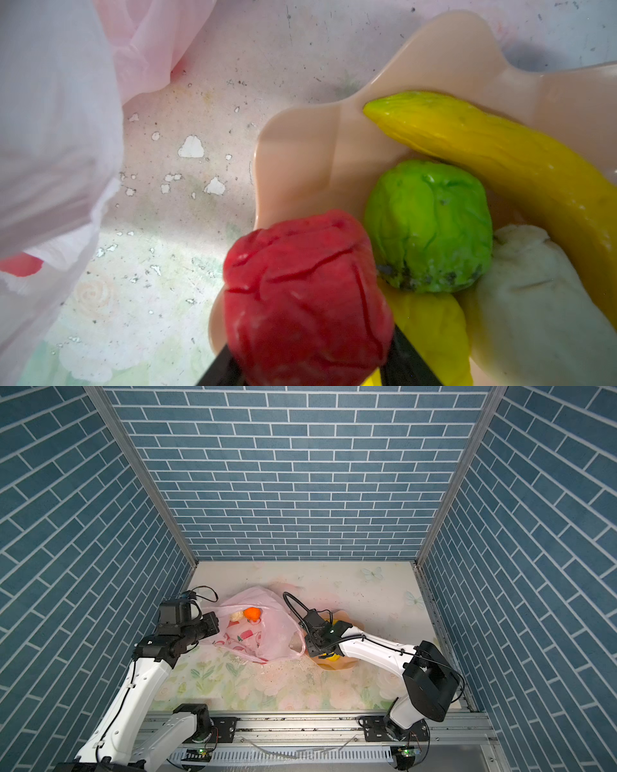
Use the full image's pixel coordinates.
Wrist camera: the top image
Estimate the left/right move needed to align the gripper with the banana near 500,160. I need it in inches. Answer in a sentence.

Seen from the wrist camera, the banana near 500,160 is offset from the fingertips by 3.7 in to the right.

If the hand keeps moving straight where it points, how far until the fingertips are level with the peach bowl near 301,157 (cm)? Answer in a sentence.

The approach-axis offset between the TCP and the peach bowl near 301,157 is 5.5 cm.

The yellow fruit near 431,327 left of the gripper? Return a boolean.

false

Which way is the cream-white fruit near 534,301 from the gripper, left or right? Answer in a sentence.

Aligning the TCP with the cream-white fruit near 534,301 requires a shift to the right.

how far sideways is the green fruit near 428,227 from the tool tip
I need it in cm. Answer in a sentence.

Seen from the wrist camera, the green fruit near 428,227 is offset from the fingertips by 5.1 cm to the right.

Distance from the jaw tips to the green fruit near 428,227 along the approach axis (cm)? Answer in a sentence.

The approach depth from the fingertips to the green fruit near 428,227 is about 1.7 cm.

